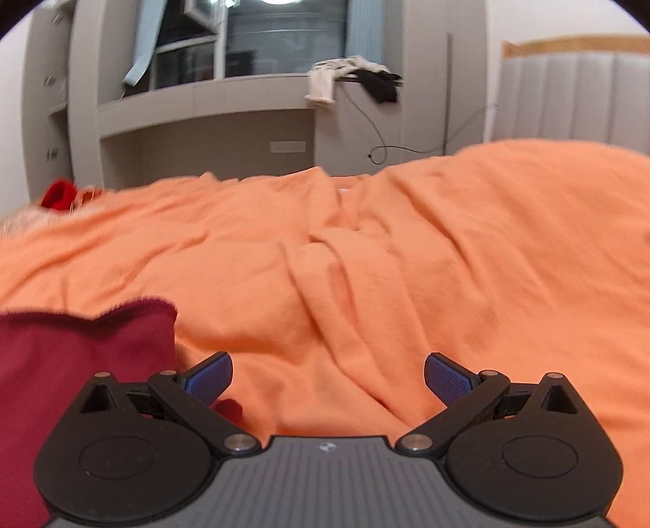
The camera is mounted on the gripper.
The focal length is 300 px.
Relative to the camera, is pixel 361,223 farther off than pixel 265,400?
Yep.

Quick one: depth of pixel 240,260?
28.4 centimeters.

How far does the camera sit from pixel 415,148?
153.9 centimeters.

